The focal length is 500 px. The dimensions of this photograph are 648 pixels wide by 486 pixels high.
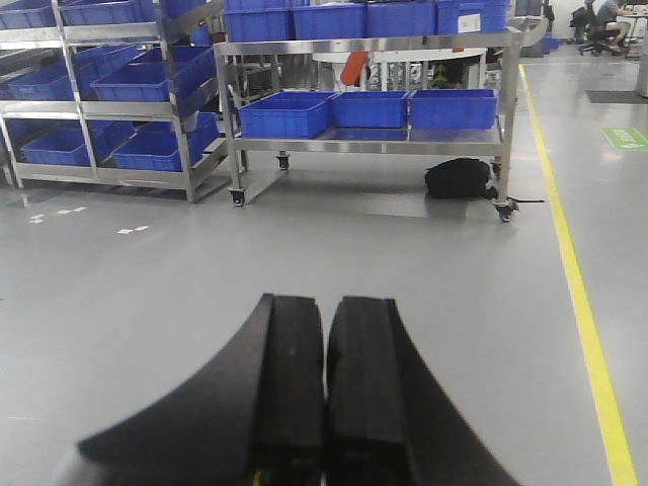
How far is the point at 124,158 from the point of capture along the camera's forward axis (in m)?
2.872

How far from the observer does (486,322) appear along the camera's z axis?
1650 mm

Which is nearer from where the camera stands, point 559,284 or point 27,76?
point 559,284

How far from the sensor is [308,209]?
2.658m

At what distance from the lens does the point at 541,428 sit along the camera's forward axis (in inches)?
48.49

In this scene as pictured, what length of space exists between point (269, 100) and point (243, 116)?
0.345 meters

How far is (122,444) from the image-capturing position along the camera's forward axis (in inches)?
2.52

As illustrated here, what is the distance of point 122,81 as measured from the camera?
9.769 ft

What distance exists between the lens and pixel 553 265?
1.983 metres

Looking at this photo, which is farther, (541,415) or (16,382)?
(16,382)

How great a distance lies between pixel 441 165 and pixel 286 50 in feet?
3.388

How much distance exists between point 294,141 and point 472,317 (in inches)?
51.62

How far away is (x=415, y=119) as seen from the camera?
271.2 centimetres

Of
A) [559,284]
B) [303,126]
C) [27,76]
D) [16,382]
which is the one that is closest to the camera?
[16,382]

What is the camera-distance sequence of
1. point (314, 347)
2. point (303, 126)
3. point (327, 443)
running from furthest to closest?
point (303, 126) > point (314, 347) > point (327, 443)

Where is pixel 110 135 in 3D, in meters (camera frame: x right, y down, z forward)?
(-1.257, -0.543, 3.155)

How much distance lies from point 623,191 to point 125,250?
254.9cm

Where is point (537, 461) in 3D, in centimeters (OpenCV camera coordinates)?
(51.3, 54.5, 114.5)

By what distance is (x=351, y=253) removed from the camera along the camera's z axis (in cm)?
215.0

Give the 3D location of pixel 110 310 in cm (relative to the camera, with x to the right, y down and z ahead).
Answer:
(-73.0, 32.3, 183.3)

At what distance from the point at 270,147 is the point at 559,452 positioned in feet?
6.203

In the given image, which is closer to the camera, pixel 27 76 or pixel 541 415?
pixel 541 415

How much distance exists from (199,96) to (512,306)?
2.066 m
